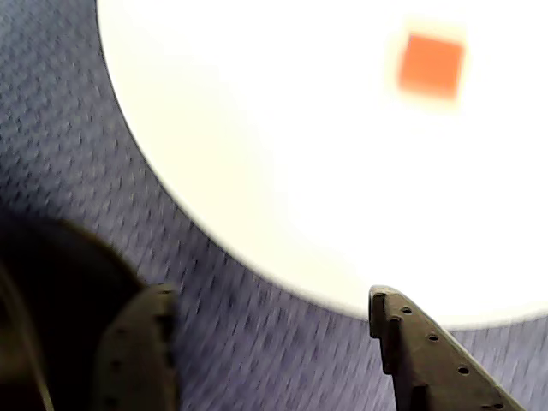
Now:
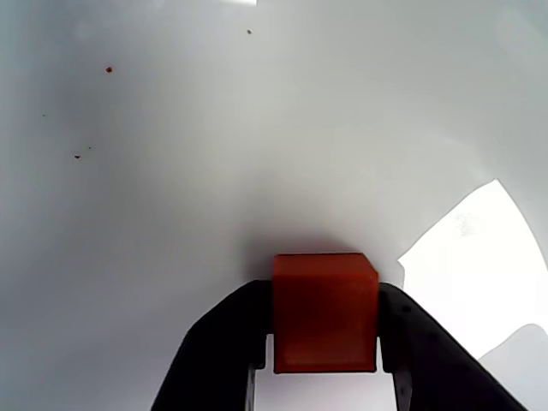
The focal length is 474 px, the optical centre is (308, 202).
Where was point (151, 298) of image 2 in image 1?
out of view
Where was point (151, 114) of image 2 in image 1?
out of view
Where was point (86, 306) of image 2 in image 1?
out of view
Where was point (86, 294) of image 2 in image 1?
out of view
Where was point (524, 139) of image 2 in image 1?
out of view
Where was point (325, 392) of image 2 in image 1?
out of view
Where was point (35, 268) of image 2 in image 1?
out of view
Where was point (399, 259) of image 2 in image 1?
out of view
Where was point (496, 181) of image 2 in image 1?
out of view
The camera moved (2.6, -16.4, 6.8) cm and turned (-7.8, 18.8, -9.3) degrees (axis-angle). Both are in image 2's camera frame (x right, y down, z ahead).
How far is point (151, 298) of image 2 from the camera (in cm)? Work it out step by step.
Match in image 1: out of view, so can't triangulate
Depth by eye ≈ 11.7 cm
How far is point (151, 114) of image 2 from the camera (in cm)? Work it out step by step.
Match in image 1: out of view, so can't triangulate
Depth by eye ≈ 11.3 cm
